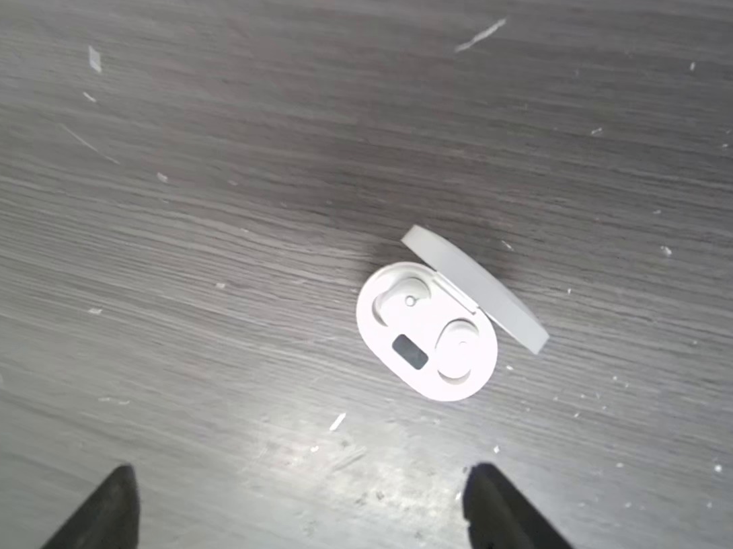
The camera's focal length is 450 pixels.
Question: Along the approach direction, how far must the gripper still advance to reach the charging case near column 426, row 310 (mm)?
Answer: around 84 millimetres

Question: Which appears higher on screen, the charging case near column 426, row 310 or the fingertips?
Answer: the charging case near column 426, row 310

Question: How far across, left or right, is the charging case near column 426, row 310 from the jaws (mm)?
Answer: right by 49 millimetres

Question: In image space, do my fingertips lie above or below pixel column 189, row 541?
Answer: above

